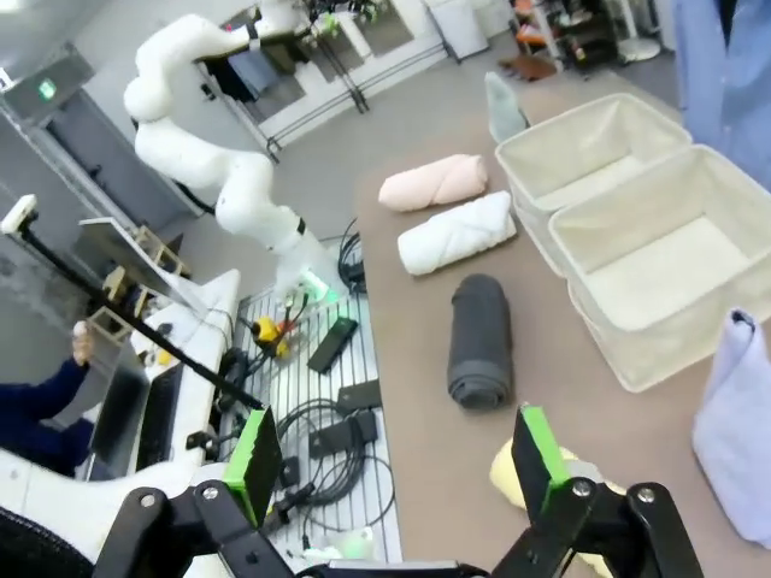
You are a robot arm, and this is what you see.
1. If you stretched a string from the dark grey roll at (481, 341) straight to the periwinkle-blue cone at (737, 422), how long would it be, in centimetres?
About 33.6 centimetres.
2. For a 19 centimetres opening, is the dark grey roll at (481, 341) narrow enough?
Yes.
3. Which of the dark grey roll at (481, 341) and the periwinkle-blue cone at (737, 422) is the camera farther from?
The dark grey roll.
